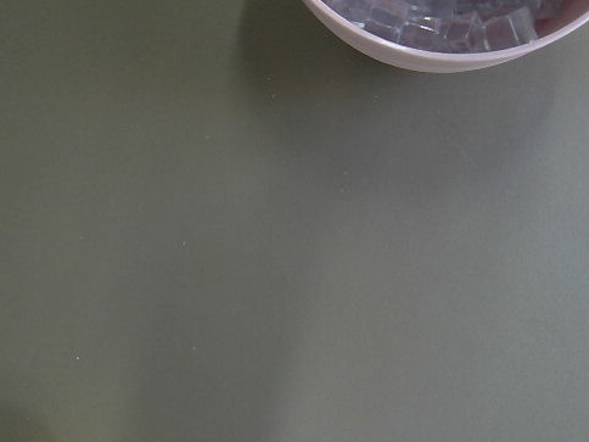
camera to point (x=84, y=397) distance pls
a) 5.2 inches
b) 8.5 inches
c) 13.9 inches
c) 13.9 inches
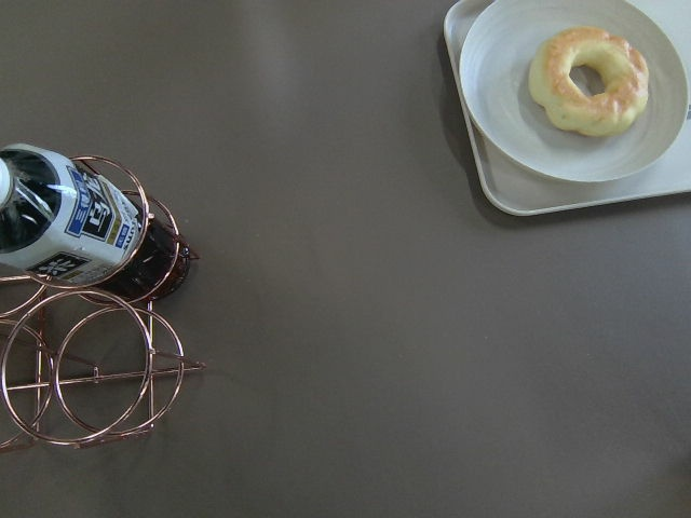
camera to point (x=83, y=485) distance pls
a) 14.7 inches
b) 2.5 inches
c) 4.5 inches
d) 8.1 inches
a) 14.7 inches
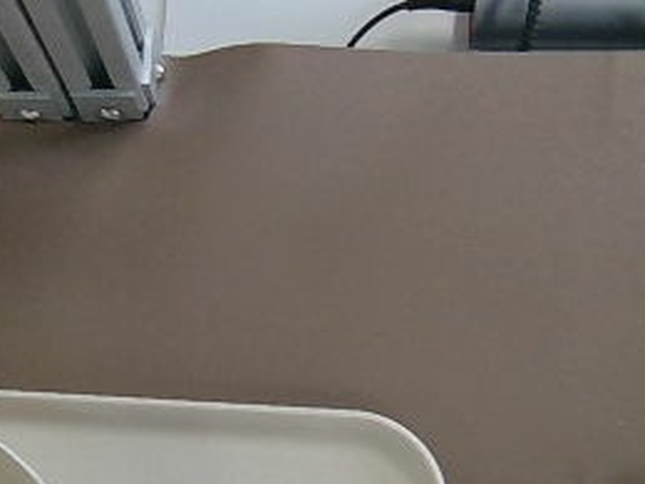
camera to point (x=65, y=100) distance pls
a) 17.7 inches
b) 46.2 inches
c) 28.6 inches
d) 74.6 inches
a) 17.7 inches
